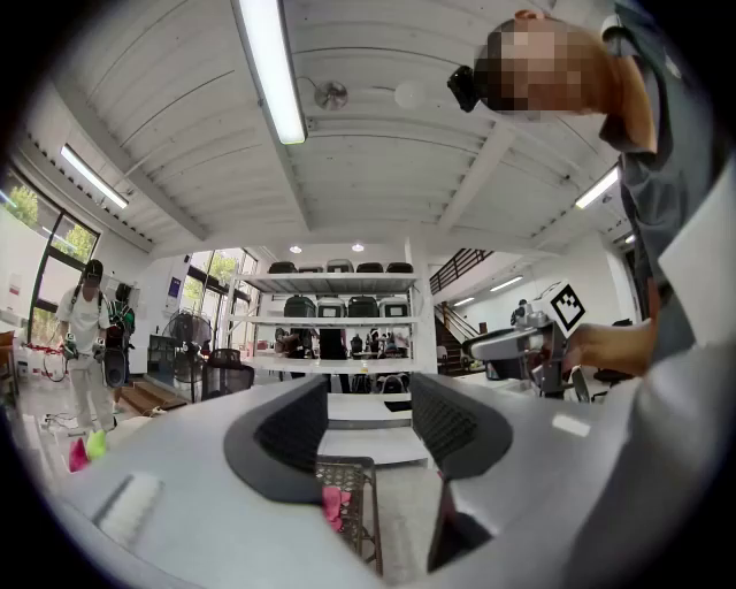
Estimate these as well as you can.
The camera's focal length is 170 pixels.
I want to know how far the surface at (281, 220) is from the camera. (in meters) Just the number. Answer: 2.27
At what distance from the camera does the surface at (416, 339) appear? (in meters) Just the number. Answer: 1.90
How much extra distance from the camera does the surface at (446, 273) have compared with the surface at (510, 182)? (in meters) Just the number. Answer: 4.45
Which one is more in the foreground, the surface at (314, 247) or the surface at (284, 278)? Answer: surface at (284, 278)
what's the real distance the surface at (281, 220) to the surface at (284, 278)
(in meters) Just the number. Answer: 1.25
